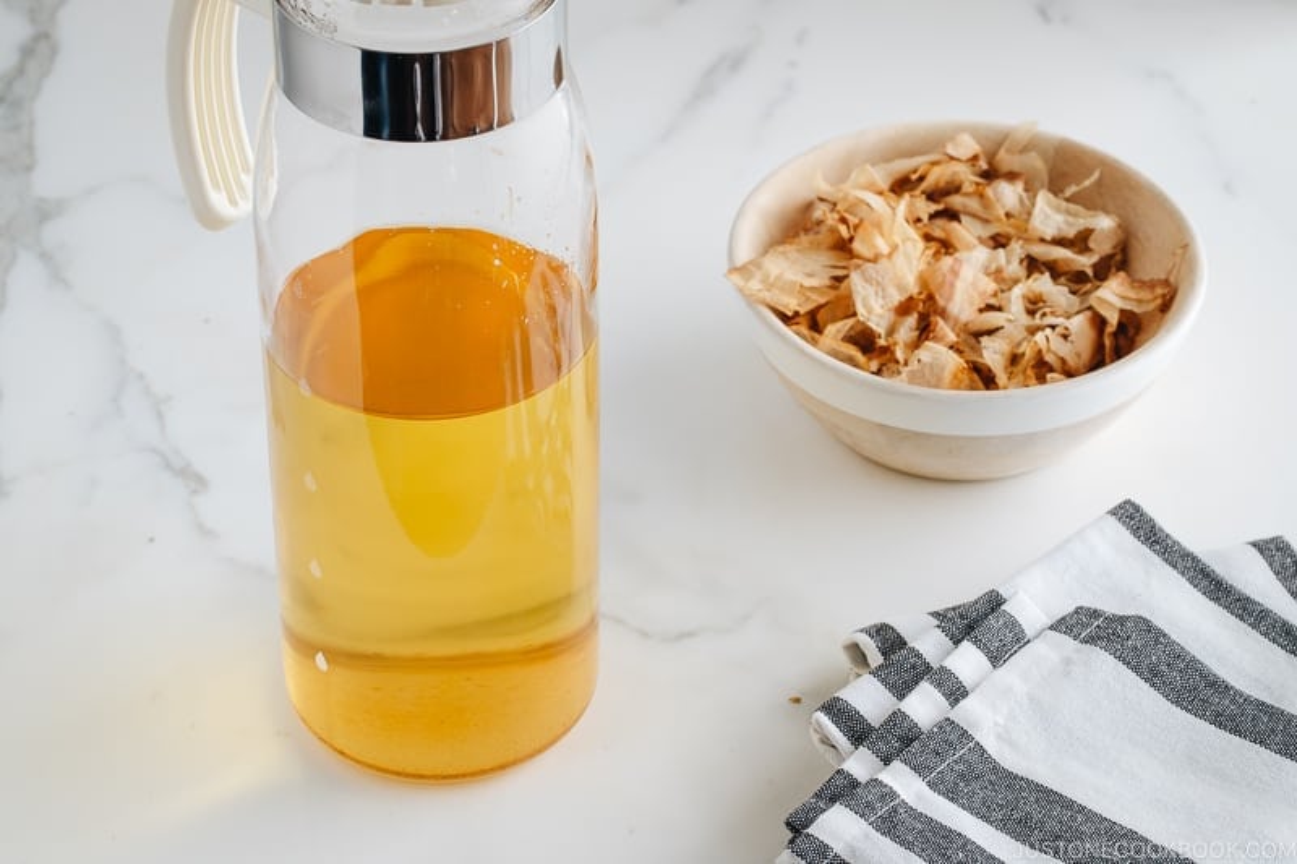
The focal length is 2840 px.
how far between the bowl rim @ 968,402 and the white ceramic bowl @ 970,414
0.5 cm.
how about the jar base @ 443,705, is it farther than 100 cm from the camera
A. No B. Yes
A. No
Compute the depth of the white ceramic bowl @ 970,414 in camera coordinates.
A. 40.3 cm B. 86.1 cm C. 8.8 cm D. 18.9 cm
B. 86.1 cm
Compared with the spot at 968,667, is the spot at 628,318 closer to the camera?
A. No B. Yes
A. No
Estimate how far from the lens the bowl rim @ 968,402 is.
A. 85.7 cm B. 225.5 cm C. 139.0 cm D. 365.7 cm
A. 85.7 cm
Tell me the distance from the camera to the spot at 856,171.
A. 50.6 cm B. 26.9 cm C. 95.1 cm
C. 95.1 cm
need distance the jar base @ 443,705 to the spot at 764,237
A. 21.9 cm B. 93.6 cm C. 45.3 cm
A. 21.9 cm
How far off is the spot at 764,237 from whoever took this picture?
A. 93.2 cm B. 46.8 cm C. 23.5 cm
A. 93.2 cm
